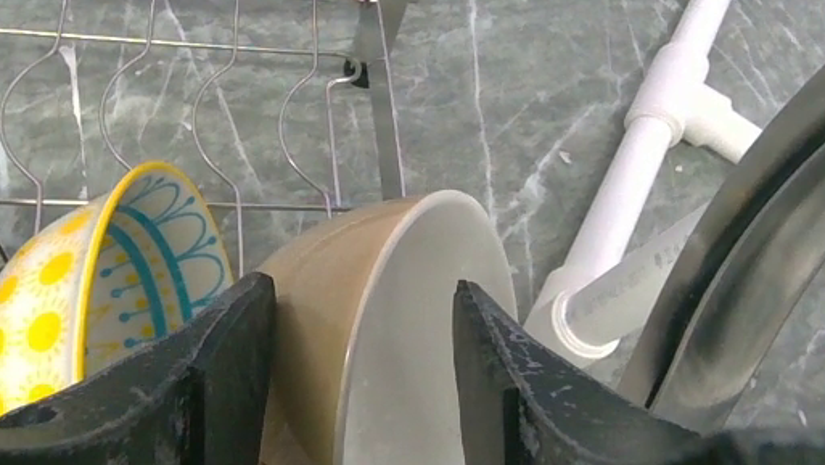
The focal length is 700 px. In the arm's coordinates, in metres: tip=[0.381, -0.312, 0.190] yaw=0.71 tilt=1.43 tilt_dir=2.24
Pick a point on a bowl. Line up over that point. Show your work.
Bowl: pixel (113, 275)
Going straight down, the gripper lands at: (365, 296)
Offset right in the picture ≈ -0.066 m
Offset up in the picture ≈ 0.043 m
Picture right, in the arm's axes = (cos(yaw), sin(yaw)) = (cos(0.71), sin(0.71)) = (0.758, 0.652)
Picture up, in the arm's axes = (-sin(yaw), cos(yaw)) = (-0.652, 0.758)
Move = offset right * picture right + offset up * picture up = -0.066 * (0.758, 0.652) + 0.043 * (-0.652, 0.758) = (-0.078, -0.010) m
Target = tip + move = (0.381, -0.312) + (-0.078, -0.010) = (0.303, -0.322) m
Length of the move = sqrt((-0.078)^2 + (-0.010)^2) = 0.079 m
Lined up before moving (within 0.02 m)? 0.079 >= 0.02, so no
